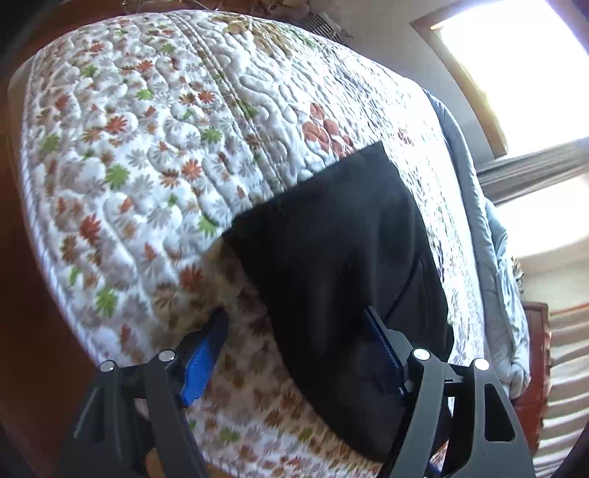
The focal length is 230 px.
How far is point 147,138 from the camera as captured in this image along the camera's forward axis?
96mm

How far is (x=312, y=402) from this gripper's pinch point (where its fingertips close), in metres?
0.07

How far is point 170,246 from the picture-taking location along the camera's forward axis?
0.10m

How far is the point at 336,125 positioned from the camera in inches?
8.26

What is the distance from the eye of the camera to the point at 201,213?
4.45 inches

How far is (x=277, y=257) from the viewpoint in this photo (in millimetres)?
116

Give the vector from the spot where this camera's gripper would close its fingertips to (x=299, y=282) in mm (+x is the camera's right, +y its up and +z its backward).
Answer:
(3, 18, 14)

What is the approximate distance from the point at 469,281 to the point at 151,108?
92.3cm

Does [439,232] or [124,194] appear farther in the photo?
[439,232]

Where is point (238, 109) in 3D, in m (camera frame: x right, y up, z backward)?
(-0.040, 0.102, -0.136)

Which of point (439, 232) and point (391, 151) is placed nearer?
point (391, 151)

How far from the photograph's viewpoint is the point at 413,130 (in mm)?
505

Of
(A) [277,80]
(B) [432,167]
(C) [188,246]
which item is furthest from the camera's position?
(B) [432,167]

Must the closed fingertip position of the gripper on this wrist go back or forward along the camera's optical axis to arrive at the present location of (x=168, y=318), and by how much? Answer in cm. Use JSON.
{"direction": "back", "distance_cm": 3.7}

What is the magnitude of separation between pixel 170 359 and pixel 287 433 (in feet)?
0.35

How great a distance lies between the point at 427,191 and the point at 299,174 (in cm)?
36.8

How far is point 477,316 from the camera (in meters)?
0.67

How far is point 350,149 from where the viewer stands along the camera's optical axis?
21.6 cm

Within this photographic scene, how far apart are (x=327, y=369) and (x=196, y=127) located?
0.17 metres

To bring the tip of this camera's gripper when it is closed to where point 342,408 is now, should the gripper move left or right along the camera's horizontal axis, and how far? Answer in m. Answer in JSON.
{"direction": "right", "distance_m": 0.034}

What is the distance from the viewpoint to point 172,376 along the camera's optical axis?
0.06 meters

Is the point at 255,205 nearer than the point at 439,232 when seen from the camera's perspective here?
Yes

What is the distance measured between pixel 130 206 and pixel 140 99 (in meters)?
0.07

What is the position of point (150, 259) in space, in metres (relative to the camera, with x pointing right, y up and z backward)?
(-0.069, -0.004, -0.093)

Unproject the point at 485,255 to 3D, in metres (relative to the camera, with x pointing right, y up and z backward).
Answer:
(0.940, -0.027, -0.822)

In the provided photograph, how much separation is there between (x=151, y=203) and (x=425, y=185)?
459 millimetres

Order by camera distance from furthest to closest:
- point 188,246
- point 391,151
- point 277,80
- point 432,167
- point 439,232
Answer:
point 432,167
point 439,232
point 391,151
point 277,80
point 188,246
